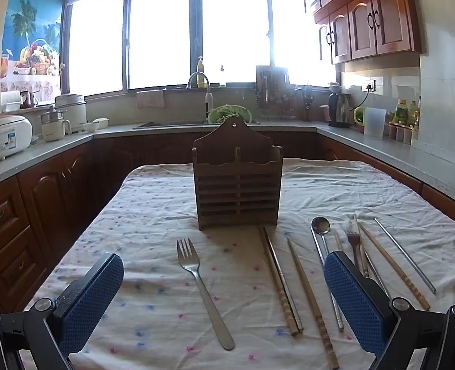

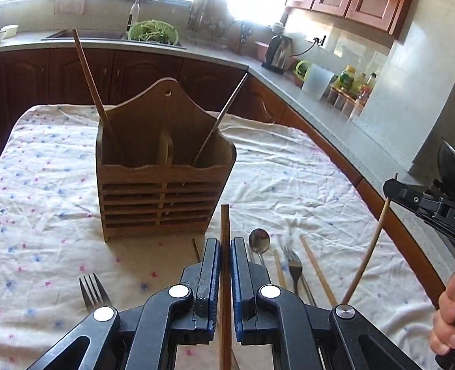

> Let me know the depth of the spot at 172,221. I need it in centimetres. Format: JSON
{"value_cm": 29.6}
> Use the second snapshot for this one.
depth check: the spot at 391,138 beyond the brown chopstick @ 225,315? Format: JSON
{"value": true}
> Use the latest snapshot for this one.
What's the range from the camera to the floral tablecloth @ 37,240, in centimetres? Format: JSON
{"value_cm": 22.9}
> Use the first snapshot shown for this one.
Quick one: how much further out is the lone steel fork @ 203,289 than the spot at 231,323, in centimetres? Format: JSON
{"value_cm": 4.9}
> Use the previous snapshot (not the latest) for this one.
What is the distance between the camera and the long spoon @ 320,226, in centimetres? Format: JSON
{"value_cm": 39.8}
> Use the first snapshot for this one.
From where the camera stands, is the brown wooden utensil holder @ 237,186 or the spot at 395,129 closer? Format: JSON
{"value": "brown wooden utensil holder @ 237,186"}
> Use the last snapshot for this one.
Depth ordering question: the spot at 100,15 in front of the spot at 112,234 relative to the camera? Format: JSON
{"value": false}
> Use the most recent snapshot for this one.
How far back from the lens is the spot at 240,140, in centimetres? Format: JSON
{"value_cm": 57.7}
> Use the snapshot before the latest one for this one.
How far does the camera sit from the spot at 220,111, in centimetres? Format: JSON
{"value_cm": 166.5}
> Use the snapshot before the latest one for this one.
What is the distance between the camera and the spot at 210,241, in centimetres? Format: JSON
{"value_cm": 37.7}
